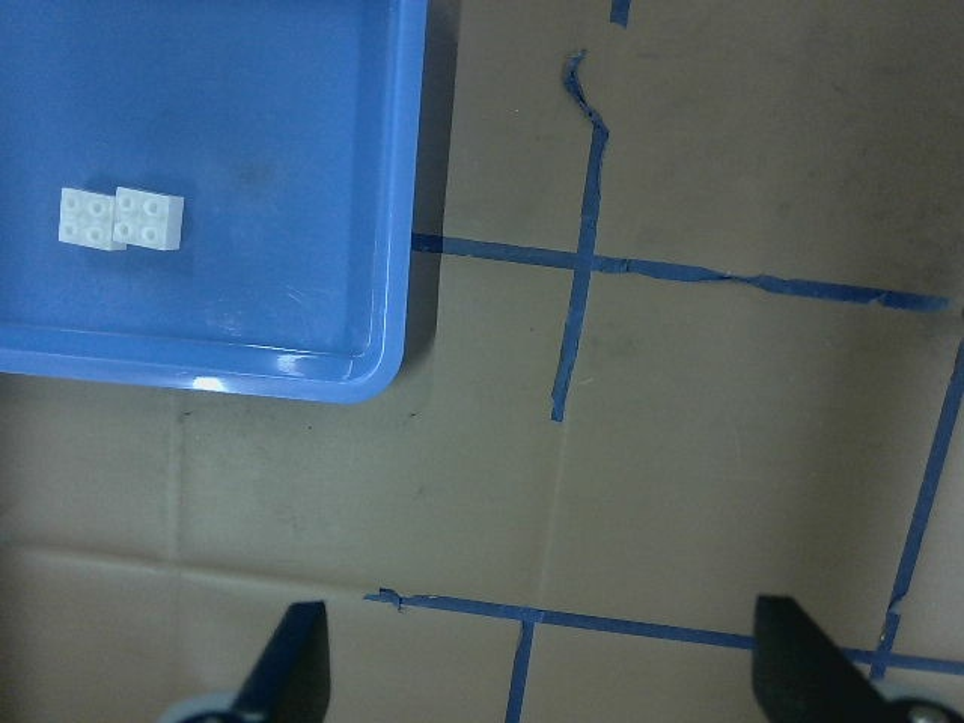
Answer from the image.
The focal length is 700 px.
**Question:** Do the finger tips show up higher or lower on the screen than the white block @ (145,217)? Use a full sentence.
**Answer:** The finger tips are lower in the picture.

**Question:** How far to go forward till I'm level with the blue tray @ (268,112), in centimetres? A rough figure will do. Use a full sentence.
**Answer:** Ignoring sideways offset, the blue tray @ (268,112) is ahead of the fingertips along the approach axis by 27 cm.

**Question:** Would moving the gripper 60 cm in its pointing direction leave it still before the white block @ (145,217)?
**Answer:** no

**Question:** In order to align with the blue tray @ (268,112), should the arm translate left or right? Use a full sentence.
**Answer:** The side of the gripper that the blue tray @ (268,112) is on is the left.

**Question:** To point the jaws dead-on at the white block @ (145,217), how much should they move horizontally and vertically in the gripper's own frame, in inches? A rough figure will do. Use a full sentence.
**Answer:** Aligning the claw with the white block @ (145,217) in the gripper's frame takes 8 in to the left and 4 in up.

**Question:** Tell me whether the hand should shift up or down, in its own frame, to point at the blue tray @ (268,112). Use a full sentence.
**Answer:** In the gripper's own frame, the vertical direction toward the blue tray @ (268,112) is up.

